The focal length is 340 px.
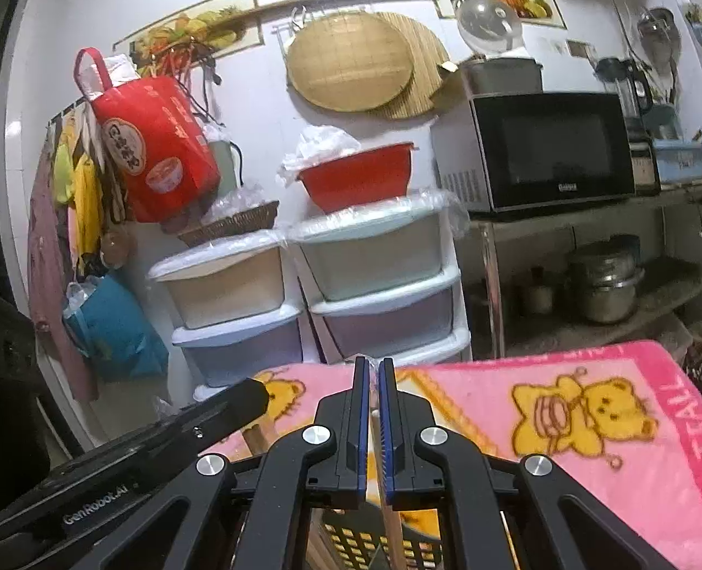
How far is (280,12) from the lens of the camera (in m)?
0.84

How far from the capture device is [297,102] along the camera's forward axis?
92.6cm

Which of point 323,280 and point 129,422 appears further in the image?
point 129,422

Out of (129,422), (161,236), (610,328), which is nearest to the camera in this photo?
(610,328)

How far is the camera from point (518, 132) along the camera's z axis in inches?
24.03

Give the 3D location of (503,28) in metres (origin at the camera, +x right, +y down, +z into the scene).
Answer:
(0.488, -0.857, 0.793)

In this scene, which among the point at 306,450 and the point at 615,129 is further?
the point at 615,129

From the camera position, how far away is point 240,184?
97.8cm

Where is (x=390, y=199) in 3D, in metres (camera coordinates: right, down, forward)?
(0.078, -0.173, 0.667)

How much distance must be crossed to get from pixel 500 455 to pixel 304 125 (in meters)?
0.97

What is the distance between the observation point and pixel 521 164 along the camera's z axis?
631mm

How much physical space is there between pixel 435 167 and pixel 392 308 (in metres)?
0.53

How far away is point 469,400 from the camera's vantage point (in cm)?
48.0

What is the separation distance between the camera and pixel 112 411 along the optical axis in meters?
1.07

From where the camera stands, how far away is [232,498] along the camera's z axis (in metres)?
0.07

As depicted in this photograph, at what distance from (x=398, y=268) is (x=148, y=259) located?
0.83 metres

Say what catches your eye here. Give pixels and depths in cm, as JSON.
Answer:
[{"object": "basket", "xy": [371, 546], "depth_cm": 19.7}]

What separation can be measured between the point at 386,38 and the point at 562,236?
3.005 feet
